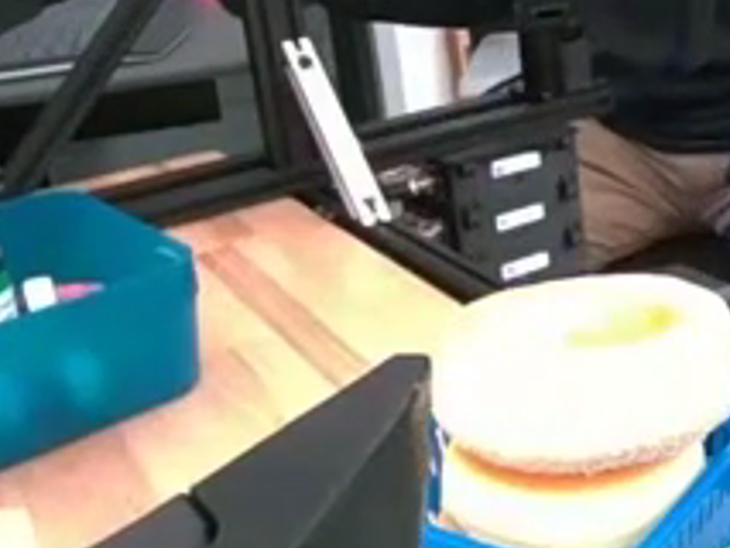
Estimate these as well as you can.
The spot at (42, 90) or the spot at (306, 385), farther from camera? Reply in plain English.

The spot at (42, 90) is further away.

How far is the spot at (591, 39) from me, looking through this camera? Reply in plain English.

About 93.6 centimetres.

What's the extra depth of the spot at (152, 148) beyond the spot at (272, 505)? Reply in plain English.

by 97.7 centimetres

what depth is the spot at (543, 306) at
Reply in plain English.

36.0 centimetres, roughly.

